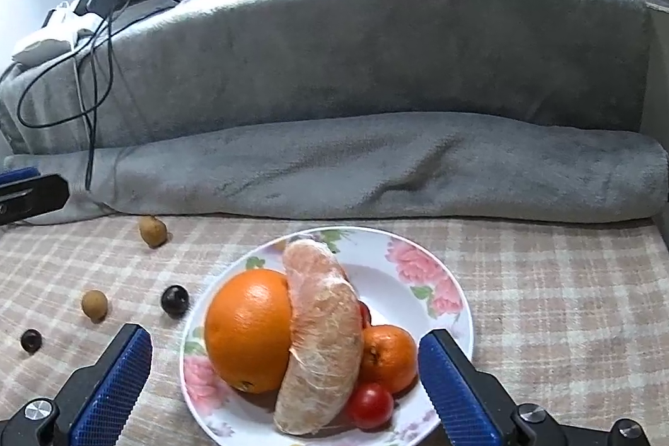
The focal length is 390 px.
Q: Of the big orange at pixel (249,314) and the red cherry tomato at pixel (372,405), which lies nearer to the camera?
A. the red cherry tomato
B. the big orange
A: A
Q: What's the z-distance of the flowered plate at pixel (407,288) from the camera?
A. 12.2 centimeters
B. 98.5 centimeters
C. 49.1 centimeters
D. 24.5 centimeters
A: D
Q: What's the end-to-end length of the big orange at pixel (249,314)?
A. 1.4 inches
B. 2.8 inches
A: B
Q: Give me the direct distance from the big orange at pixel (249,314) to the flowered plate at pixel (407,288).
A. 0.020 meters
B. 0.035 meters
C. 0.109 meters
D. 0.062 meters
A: C
